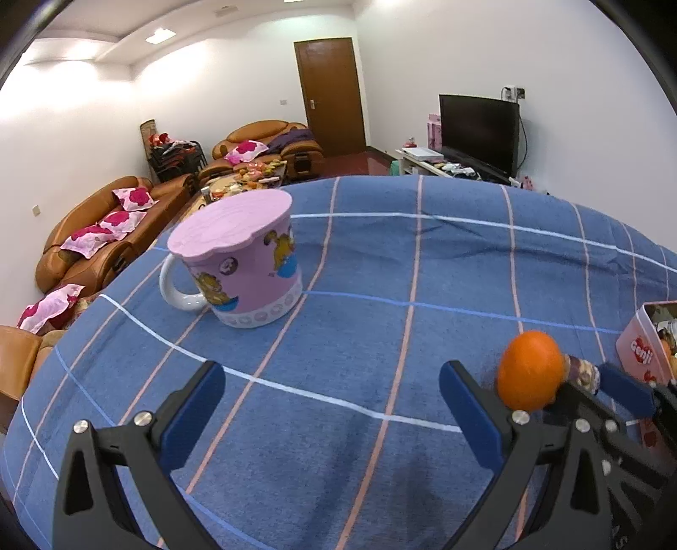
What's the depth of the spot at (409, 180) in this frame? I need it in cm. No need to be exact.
approx. 24 centimetres
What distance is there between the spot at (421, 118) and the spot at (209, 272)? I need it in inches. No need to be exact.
approx. 107 inches
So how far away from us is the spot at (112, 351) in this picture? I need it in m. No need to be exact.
approx. 0.17 metres
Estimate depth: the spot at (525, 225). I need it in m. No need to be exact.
approx. 0.18 metres
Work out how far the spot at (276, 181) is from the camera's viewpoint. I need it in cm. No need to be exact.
approx. 165 centimetres
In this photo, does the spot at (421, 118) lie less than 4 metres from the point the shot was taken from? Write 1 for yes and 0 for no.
1
